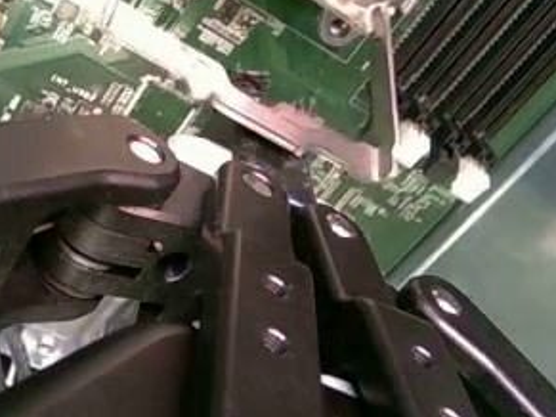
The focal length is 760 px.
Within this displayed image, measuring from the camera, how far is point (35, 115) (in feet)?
0.654

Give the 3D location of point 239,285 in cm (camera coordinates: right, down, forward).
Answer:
(-0.5, 0.9, 9.1)

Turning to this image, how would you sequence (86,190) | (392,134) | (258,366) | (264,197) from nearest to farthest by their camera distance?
(258,366) < (86,190) < (264,197) < (392,134)

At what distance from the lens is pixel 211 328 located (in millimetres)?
85

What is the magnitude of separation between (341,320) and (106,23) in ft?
0.373

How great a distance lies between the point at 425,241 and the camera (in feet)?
0.766

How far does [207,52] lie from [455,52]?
0.063 meters

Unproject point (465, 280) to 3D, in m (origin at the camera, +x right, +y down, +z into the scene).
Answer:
(0.051, 0.019, 0.215)

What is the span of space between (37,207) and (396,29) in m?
0.124

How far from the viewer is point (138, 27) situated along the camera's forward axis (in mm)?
188

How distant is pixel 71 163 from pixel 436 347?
0.055m

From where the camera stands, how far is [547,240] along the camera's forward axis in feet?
0.645

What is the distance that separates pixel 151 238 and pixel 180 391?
0.120 feet

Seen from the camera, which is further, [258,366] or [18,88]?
[18,88]

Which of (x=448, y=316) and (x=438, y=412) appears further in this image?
(x=448, y=316)

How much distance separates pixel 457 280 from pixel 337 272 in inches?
4.35

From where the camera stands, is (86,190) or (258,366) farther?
(86,190)

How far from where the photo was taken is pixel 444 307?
0.405 ft

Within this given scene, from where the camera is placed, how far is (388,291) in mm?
122

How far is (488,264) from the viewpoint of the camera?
0.692 ft

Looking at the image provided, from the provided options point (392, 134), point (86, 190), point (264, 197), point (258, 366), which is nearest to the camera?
point (258, 366)

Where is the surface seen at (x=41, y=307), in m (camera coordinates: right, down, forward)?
(-0.033, 0.014, 0.103)

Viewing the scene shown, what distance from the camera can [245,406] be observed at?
7.2cm
